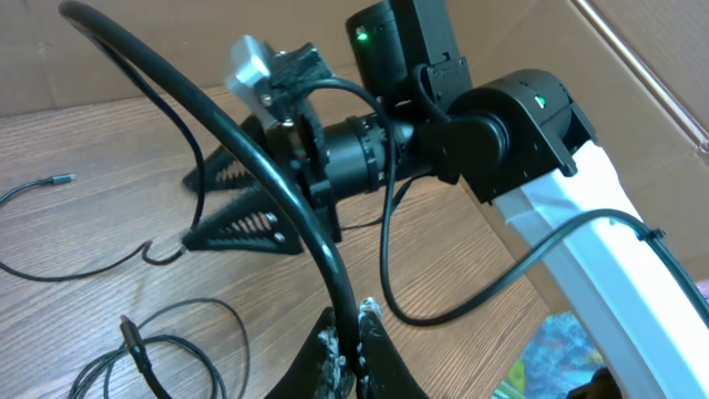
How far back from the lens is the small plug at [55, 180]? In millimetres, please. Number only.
514
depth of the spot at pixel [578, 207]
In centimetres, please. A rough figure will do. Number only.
21
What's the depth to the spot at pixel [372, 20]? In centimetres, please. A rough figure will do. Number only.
25
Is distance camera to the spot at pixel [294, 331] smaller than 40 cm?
no
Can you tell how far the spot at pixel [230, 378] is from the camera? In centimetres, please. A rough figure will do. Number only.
50
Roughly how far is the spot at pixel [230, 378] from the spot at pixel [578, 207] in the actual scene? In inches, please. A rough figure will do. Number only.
19
